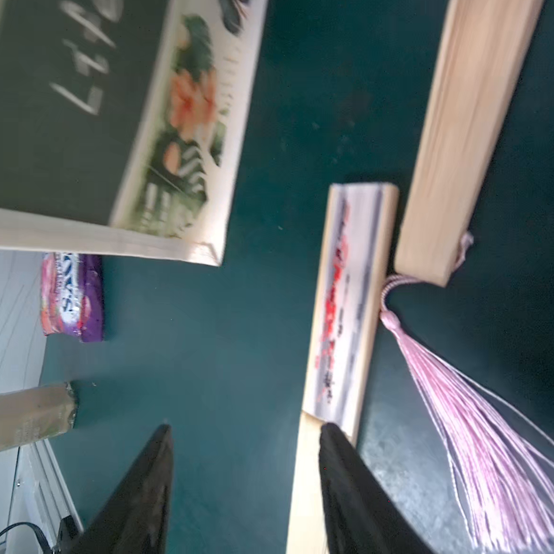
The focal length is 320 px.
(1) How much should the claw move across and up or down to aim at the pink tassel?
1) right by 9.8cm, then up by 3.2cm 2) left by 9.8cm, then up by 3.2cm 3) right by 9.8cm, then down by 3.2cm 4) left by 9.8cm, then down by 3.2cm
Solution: 3)
